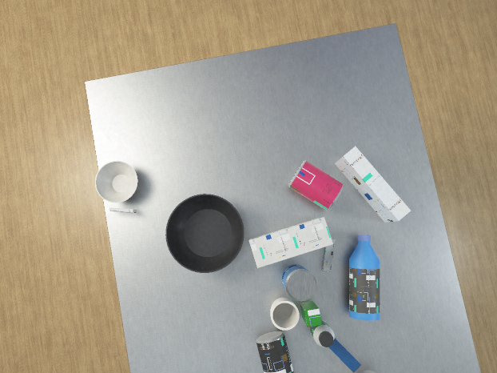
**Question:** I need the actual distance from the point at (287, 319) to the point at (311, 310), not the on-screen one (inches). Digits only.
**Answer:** 4.1

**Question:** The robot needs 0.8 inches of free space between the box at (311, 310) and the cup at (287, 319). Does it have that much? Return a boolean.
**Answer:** false

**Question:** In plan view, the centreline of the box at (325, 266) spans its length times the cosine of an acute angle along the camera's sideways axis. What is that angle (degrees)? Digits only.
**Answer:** 81

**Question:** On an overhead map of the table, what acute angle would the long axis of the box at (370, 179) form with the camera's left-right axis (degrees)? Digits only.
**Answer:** 51

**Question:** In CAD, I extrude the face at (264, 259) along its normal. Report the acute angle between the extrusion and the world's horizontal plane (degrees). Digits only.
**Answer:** 90

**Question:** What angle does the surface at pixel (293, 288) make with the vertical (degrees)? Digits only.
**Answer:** 90

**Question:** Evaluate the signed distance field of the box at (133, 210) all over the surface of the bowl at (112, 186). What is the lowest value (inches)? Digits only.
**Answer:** 0.6

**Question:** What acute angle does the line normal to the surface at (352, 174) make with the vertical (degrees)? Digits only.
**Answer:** 89

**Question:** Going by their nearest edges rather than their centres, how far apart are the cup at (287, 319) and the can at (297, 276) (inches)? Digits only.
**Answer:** 0.6

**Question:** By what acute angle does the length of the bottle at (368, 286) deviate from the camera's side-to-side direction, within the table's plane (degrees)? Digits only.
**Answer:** 89

